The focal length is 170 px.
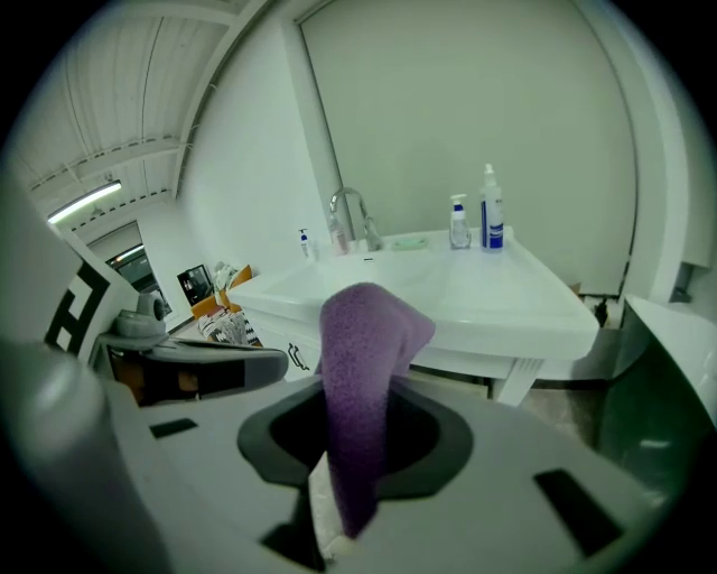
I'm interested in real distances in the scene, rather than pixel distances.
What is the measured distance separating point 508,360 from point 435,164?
30.64 inches

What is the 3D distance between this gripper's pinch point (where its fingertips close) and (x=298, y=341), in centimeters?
45.4

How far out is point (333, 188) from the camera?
2.703ft

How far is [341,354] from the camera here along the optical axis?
89mm

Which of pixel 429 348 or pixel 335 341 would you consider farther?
pixel 429 348

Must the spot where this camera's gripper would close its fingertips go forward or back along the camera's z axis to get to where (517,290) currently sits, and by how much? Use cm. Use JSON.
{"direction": "forward", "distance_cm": 9.8}

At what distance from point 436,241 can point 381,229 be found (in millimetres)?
393

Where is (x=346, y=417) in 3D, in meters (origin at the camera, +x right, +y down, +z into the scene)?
(-0.007, 0.068, 0.077)

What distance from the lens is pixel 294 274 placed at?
0.684 metres

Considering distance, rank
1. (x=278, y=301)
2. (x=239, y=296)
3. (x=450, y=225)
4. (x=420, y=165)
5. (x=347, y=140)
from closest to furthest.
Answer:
1. (x=278, y=301)
2. (x=450, y=225)
3. (x=239, y=296)
4. (x=420, y=165)
5. (x=347, y=140)

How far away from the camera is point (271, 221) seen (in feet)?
3.331

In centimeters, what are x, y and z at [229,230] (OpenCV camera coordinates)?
(-132.8, -60.3, 141.4)

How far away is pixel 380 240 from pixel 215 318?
1.882m

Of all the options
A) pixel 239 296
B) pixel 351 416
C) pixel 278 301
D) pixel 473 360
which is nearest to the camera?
pixel 351 416

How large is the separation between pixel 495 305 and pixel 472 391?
0.216m

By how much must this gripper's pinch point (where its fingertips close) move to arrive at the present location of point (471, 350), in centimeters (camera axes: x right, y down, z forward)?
(14.5, 2.2, 7.5)

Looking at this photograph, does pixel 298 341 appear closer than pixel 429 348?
No

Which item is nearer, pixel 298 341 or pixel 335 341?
pixel 335 341

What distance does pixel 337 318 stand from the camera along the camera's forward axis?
100 millimetres

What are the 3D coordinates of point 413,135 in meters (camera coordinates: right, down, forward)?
(0.239, -0.686, 0.577)

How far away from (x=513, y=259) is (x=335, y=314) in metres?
0.434

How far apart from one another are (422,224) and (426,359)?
67.7 centimetres

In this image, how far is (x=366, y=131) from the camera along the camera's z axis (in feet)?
2.141

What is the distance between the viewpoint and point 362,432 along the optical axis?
0.074 m

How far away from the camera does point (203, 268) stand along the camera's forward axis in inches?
103.85

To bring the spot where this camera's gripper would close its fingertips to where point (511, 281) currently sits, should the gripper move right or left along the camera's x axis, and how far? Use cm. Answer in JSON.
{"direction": "right", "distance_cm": 26.5}

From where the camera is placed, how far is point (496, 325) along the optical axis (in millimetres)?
155
